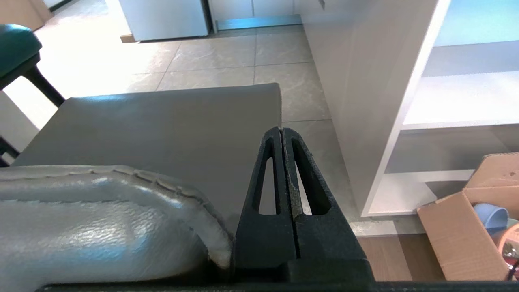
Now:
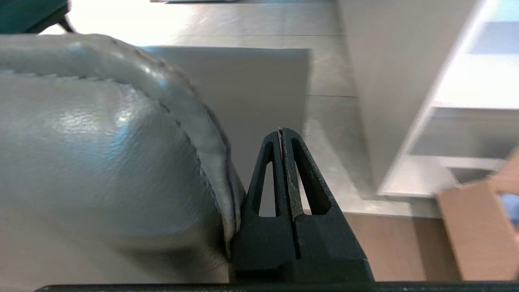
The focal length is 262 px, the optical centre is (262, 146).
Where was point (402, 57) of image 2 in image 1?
[368, 83]
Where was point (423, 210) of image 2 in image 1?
[407, 227]
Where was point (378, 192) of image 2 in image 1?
[362, 214]
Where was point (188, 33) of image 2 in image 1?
[163, 69]
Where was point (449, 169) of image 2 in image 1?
[426, 184]
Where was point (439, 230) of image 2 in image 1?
[424, 245]
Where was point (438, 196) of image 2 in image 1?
[418, 212]
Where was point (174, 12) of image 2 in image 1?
[147, 50]
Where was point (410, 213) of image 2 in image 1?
[395, 231]
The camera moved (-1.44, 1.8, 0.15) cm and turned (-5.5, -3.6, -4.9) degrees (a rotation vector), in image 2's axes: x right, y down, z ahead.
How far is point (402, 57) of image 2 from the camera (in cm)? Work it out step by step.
In image 1: (368, 83)
Lens distortion: small
Without the rotation = (368, 83) rotated by (5.5, 3.6, 4.9) degrees = (397, 64)
Shift in y = 64 − 57 = 7 px, too small to triangulate
Estimated depth ≈ 68.7 cm
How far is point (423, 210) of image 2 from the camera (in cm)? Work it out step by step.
In image 1: (407, 227)
Lens distortion: small
Without the rotation = (407, 227) rotated by (5.5, 3.6, 4.9) degrees = (418, 215)
Shift in x = 418 − 423 = -5 px, too small to triangulate
Estimated depth ≈ 85.8 cm
